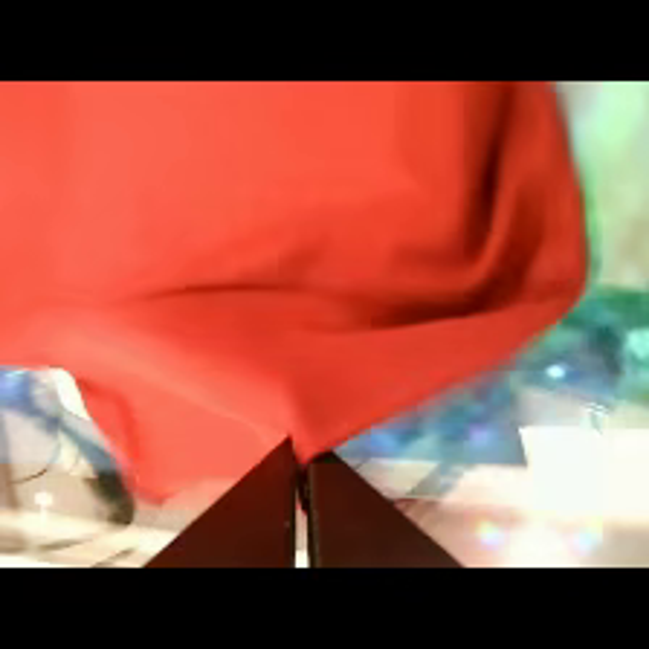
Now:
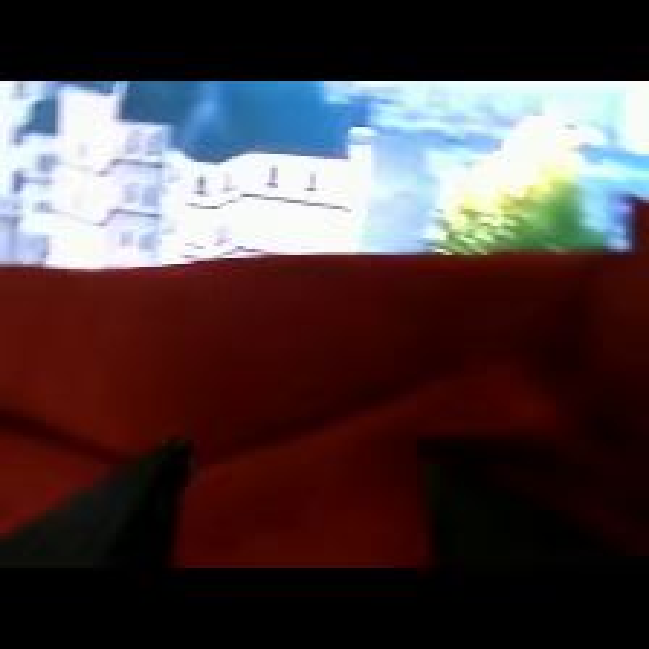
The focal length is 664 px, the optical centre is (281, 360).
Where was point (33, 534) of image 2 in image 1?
on the gripper
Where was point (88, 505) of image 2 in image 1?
on the gripper
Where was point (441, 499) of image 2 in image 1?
on the gripper
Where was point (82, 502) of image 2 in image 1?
on the gripper
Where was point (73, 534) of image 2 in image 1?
on the gripper
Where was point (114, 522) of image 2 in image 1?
on the gripper
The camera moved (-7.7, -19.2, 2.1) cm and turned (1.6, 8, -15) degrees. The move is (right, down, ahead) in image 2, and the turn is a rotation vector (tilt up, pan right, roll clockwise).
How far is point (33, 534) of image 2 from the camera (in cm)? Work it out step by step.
Match in image 1: it moves with the camera, so can't triangulate
Depth ≈ 11.2 cm
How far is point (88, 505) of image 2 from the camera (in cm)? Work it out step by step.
Match in image 1: it moves with the camera, so can't triangulate
Depth ≈ 12.3 cm
